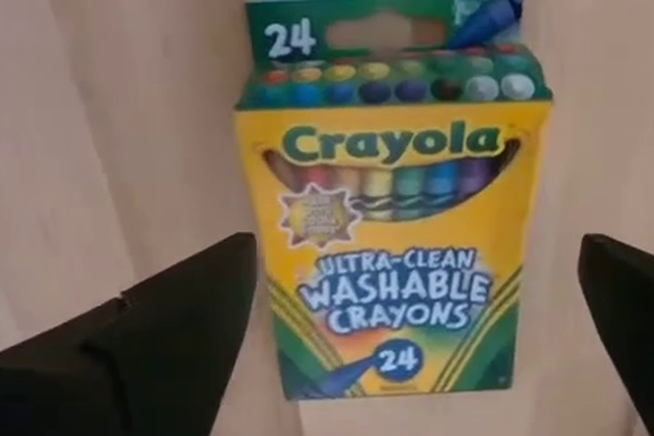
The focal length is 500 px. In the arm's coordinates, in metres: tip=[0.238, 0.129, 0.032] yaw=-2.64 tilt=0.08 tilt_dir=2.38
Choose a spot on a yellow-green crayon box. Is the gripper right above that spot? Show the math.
Yellow-green crayon box: at (388, 195)
Spot straight below the gripper: (424, 242)
Gap right in the image ~ -0.009 m
Gap up in the image ~ 0.012 m
Image right, in the arm's axes = (cos(yaw), sin(yaw)) = (cos(-2.64), sin(-2.64)) = (-0.877, -0.481)
Image up, in the arm's axes = (-sin(yaw), cos(yaw)) = (0.481, -0.877)
Move = gap right * image right + gap up * image up = -0.009 * (-0.877, -0.481) + 0.012 * (0.481, -0.877) = (0.014, -0.006) m
Target = tip + move = (0.238, 0.129) + (0.014, -0.006) = (0.252, 0.123) m
Distance to move = sqrt(0.014**2 + (-0.006)**2) = 0.015 m
Lined up (within 0.02 m)? 0.015 < 0.02, so yes
